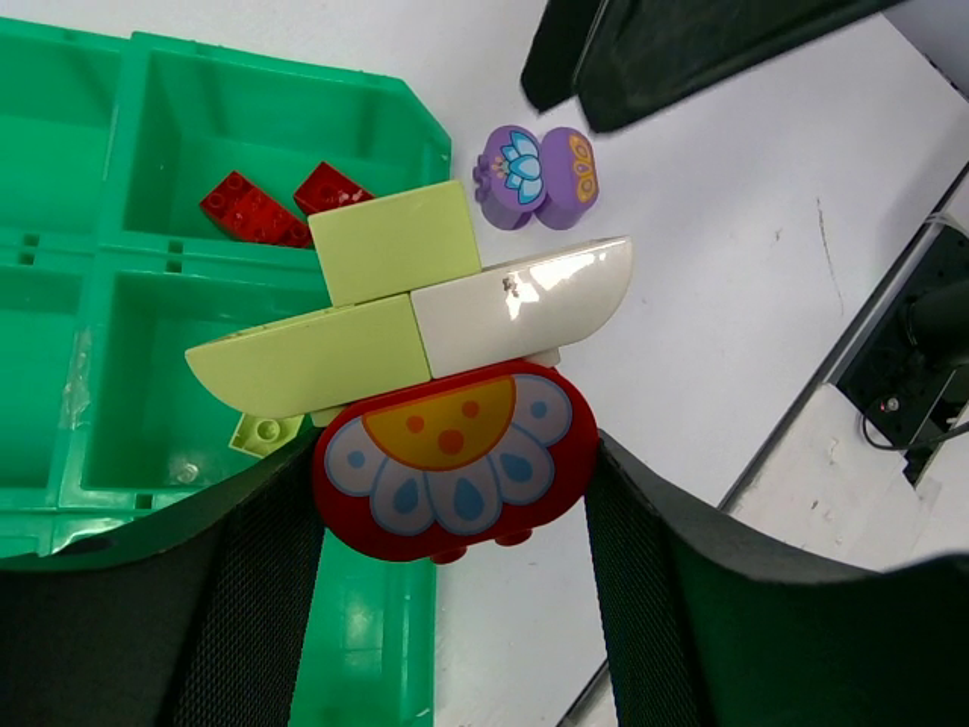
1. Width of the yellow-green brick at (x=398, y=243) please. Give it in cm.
1.9 centimetres
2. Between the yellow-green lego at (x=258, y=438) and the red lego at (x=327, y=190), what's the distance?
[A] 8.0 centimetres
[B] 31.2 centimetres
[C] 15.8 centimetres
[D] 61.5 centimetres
C
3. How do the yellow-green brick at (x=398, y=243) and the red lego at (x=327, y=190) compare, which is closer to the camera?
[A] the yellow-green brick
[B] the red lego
A
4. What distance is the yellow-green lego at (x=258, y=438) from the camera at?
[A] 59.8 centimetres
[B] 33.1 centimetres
B
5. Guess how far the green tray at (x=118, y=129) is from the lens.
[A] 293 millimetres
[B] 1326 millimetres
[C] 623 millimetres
A
